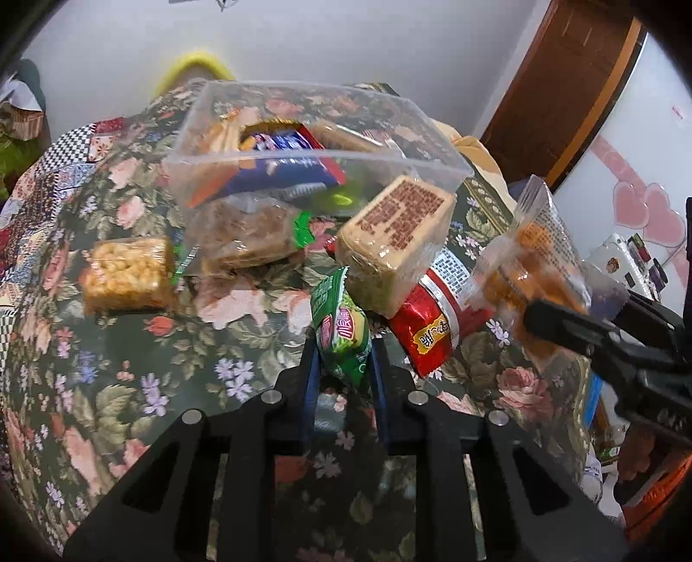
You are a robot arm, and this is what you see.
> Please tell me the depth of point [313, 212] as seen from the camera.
220 mm
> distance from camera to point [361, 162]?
179 mm
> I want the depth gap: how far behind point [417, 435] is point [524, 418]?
74 mm
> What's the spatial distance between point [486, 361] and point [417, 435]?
144 mm
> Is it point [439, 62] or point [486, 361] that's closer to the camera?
Point [486, 361]
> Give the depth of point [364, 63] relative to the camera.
1119 mm
